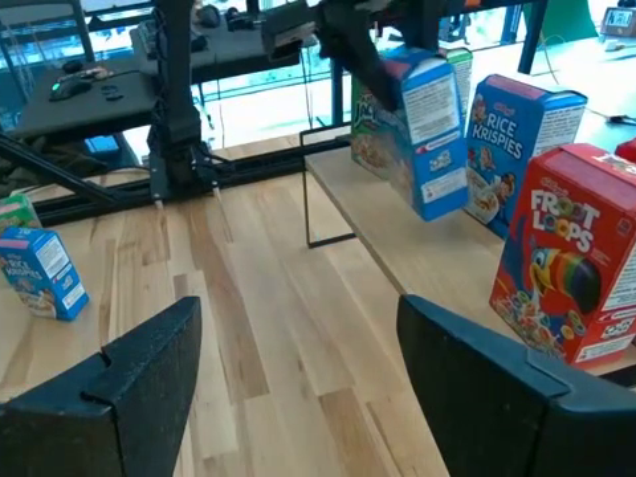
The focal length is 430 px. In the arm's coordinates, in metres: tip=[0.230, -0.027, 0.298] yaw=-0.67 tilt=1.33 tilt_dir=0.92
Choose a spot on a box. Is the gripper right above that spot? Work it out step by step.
Box: at (429, 126)
Spot straight below the gripper: below the image
Gap right in the image: about 0.106 m
Gap up in the image: about 0.223 m
Image right, in the arm's axes = (cos(yaw), sin(yaw)) = (cos(-0.67), sin(-0.67)) = (0.784, -0.621)
Image up, in the arm's axes = (-sin(yaw), cos(yaw)) = (0.621, 0.784)
Move = gap right * image right + gap up * image up = 0.106 * (0.784, -0.621) + 0.223 * (0.621, 0.784) = (0.222, 0.109) m
New position = tip + move = (0.230, -0.027) + (0.222, 0.109) = (0.452, 0.082) m
Length of the move = sqrt(0.222^2 + 0.109^2) = 0.247 m
Lined up (within 0.02 m)? 0.247 >= 0.02, so no
